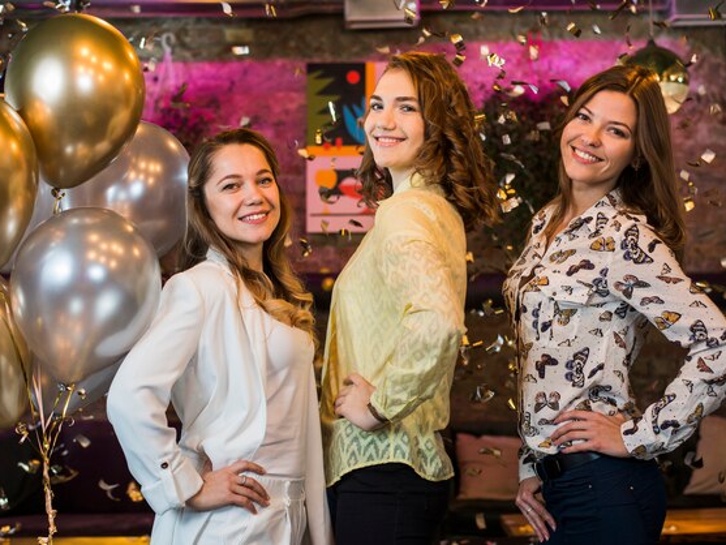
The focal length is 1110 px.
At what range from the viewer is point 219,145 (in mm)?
2302

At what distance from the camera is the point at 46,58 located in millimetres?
2221

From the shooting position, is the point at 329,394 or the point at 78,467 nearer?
the point at 329,394

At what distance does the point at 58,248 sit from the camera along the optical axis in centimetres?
222

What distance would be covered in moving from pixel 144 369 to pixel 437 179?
706mm

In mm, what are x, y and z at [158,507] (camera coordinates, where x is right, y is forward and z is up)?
(-386, 2088, -443)

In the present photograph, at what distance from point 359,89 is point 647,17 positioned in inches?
68.0

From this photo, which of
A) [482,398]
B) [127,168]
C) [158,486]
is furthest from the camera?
[482,398]

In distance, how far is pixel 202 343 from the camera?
211 cm

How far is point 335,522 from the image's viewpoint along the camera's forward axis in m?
2.16

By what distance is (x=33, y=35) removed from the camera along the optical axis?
2.26m

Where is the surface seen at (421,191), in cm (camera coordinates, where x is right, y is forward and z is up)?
(12, 224, 17)

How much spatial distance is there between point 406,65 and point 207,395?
780mm

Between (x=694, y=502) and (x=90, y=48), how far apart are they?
15.2 feet

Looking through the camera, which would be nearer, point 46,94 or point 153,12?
point 46,94

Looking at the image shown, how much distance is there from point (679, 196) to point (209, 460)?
1130 millimetres

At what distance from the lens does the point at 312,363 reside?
2.29 metres

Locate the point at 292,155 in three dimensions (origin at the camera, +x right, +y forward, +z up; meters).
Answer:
(-0.41, 6.42, 0.68)

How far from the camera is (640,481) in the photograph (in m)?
2.21

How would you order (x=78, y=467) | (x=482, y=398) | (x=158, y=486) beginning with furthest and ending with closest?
(x=78, y=467), (x=482, y=398), (x=158, y=486)

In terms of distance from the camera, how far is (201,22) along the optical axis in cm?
647

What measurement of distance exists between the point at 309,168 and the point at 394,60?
4.09 metres
